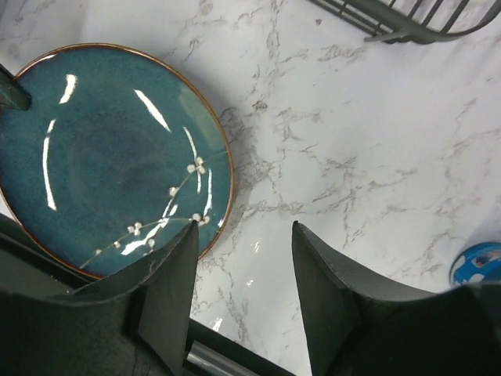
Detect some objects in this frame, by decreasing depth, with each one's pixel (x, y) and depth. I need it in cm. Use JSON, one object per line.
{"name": "blue white cup", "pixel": [481, 262], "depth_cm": 24.6}
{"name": "gray dish rack", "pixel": [389, 21], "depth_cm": 24.3}

